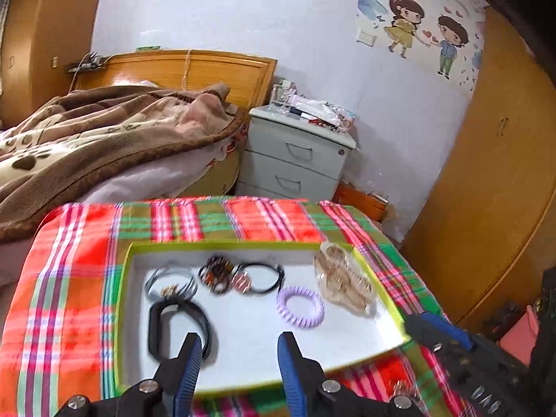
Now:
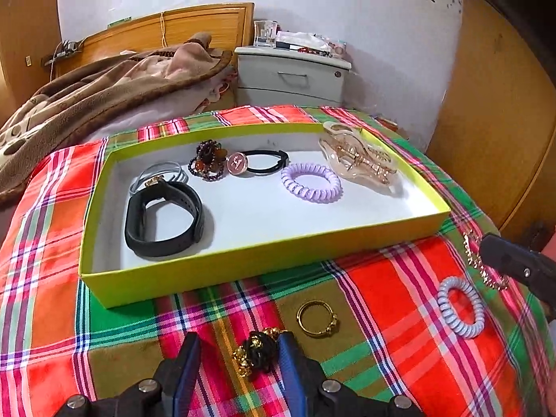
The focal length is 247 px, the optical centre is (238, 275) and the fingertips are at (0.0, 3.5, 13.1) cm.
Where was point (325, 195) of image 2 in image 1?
[309, 323]
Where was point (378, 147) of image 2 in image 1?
[363, 274]
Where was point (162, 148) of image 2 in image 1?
[177, 250]
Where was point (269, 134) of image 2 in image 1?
[272, 250]
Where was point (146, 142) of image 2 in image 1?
[162, 236]
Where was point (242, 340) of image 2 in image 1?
out of view
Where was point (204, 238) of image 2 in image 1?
[211, 355]
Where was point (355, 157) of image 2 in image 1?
[341, 286]
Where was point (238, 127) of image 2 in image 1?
[246, 240]
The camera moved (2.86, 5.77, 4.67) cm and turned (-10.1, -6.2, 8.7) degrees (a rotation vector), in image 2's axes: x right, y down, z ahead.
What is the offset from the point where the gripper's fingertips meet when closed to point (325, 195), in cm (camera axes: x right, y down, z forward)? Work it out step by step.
Same point in image 1: (309, 323)
Lens distortion: too large to triangulate
Estimated depth ≈ 18.1 cm
Right of the camera ≈ 6.9 cm
Down from the camera ≈ -6.4 cm
From the fingertips = (right, down, depth) − fingertips = (6.9, -6.4, 18.1) − (0.0, 3.5, 13.1) = (6.9, -9.9, 5.0) cm
Would the fingertips close on that exact spot? no
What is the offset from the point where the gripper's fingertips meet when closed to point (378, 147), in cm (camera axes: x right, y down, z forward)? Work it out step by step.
Same point in image 1: (363, 274)
Lens distortion: too large to triangulate
Estimated depth ≈ 19.2 cm
Right of the camera ≈ 13.9 cm
Down from the camera ≈ -12.7 cm
From the fingertips = (right, down, depth) − fingertips = (13.9, -12.7, 19.2) − (0.0, 3.5, 13.1) = (13.9, -16.2, 6.1) cm
Would the fingertips close on that exact spot? no
